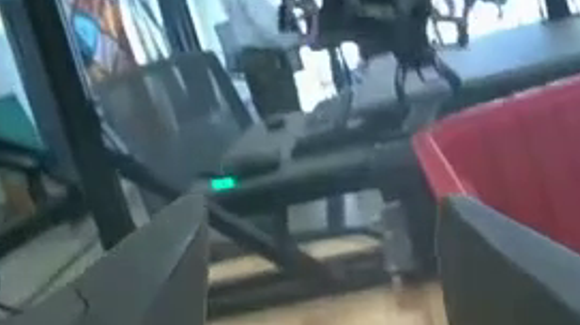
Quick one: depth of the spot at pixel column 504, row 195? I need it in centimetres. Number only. 60.5
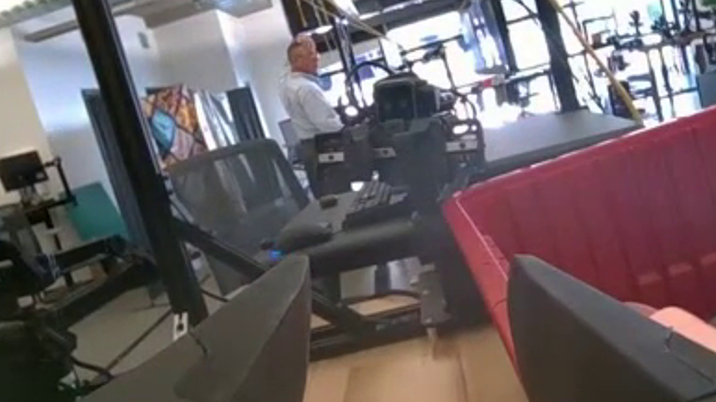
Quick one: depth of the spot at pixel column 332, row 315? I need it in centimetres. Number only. 82.0
